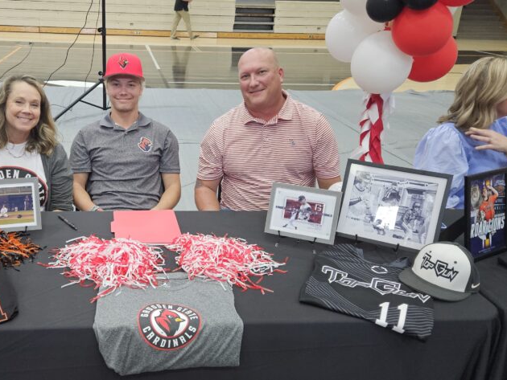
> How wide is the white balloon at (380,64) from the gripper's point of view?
About 21.8 centimetres, judging by the image.
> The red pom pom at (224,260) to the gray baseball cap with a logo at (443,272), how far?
roughly 59.0 centimetres
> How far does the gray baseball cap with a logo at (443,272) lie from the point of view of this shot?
Its depth is about 153.2 centimetres.
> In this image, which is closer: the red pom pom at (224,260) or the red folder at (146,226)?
That's the red pom pom.
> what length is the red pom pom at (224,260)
Approximately 34.3 centimetres.
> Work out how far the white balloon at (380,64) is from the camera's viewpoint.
It's roughly 194.7 centimetres from the lens.
